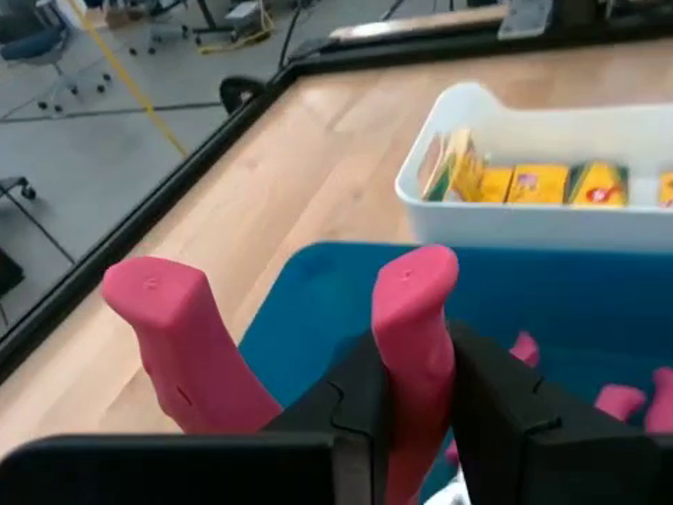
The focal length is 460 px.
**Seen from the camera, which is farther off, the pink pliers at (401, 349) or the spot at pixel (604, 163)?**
The spot at pixel (604, 163).

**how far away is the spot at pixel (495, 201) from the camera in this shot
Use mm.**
Around 301 mm.

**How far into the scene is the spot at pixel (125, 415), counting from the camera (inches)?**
Around 11.5 in.

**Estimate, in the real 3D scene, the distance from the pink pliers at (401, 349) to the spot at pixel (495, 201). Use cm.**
Around 24.8 cm.

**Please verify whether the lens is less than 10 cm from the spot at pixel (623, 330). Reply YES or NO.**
NO.

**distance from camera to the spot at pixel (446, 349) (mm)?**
Around 83 mm.

